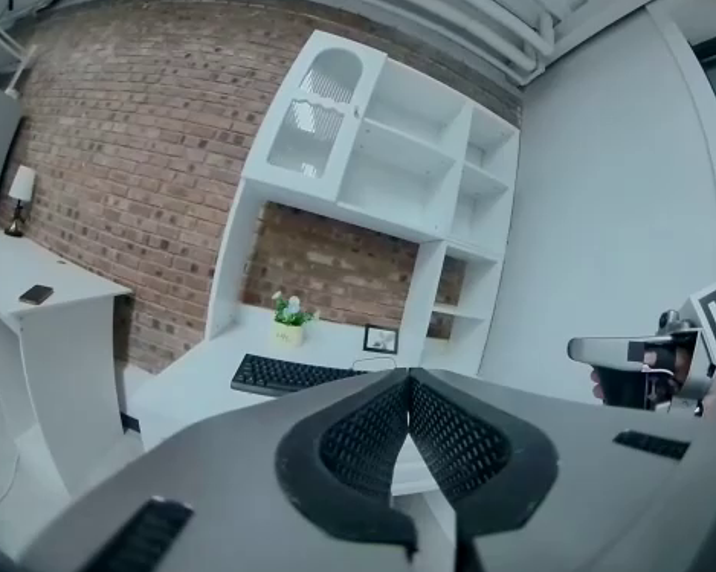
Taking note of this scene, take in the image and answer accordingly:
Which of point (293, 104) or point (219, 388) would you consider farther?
point (293, 104)

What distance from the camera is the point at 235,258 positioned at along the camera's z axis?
77.6 cm

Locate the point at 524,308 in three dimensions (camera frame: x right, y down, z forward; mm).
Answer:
(844, 144, 997)

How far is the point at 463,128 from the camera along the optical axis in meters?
0.732

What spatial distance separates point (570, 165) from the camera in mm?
751

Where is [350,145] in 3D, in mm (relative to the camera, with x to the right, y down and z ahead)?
(-38, -445, 658)

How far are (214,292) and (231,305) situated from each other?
180mm

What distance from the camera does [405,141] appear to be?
722 mm

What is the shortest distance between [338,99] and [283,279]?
28.95 inches

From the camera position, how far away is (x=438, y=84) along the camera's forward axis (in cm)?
67.9

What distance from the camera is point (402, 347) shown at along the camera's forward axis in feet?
3.167

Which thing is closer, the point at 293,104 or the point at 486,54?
the point at 293,104

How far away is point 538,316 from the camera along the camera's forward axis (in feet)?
2.984

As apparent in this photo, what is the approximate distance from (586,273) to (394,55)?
1518 millimetres

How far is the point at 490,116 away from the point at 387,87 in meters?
0.490

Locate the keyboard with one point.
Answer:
(286, 375)

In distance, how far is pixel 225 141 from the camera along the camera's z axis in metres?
0.871

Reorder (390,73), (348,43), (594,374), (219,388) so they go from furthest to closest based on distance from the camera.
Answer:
(390,73), (348,43), (219,388), (594,374)
